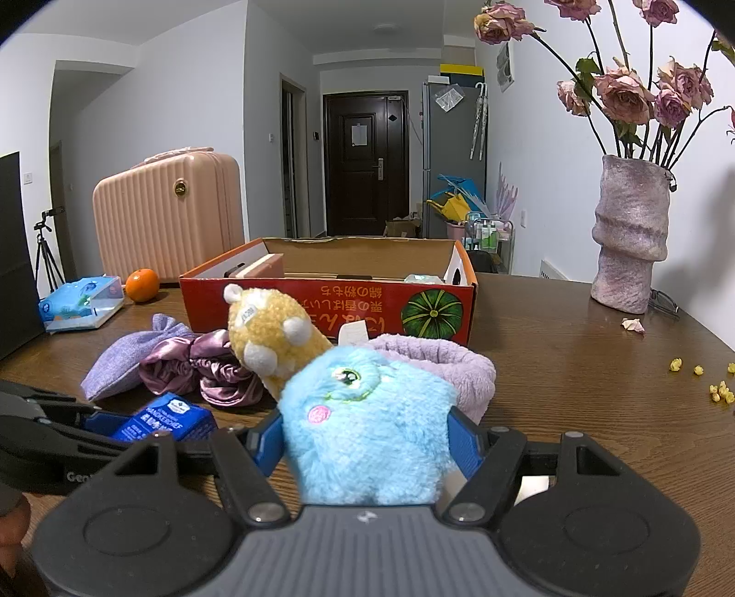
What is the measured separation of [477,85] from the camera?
2.289 m

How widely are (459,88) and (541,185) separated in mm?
1713

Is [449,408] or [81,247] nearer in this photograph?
[449,408]

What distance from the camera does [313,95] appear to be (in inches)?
145.51

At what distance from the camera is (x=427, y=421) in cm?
12.9

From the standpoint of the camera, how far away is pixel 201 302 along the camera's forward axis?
1.186 ft

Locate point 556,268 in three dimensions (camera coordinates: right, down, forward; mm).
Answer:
(766, -257, 1226)

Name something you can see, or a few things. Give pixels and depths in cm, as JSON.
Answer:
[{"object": "blue plush toy", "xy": [367, 422], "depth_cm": 12.2}]

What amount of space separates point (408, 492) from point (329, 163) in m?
4.956

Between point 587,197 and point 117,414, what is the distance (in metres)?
1.278

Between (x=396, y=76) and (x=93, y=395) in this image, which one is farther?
(x=396, y=76)

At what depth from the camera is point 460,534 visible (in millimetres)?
50

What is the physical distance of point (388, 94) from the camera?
383.4 centimetres

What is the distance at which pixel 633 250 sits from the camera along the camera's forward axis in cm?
38.1

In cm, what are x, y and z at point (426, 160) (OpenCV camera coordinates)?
(49.9, -148.8, 267.9)

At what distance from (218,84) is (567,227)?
111.02 inches

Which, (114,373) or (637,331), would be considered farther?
(637,331)

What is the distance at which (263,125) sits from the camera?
2633 mm
